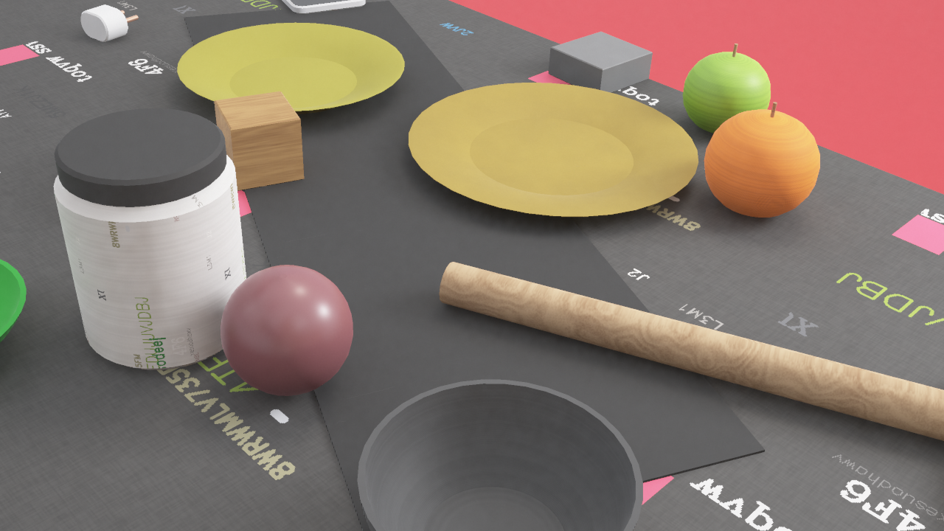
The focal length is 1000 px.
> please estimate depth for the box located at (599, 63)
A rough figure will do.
845 millimeters
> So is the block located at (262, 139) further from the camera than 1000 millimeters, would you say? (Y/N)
N
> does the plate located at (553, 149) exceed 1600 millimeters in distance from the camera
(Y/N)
N
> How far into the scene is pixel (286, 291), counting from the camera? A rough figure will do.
485 millimeters
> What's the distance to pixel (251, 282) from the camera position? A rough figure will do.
494 millimeters
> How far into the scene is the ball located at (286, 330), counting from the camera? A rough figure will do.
478 millimeters
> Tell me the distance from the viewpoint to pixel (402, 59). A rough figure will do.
844 millimeters
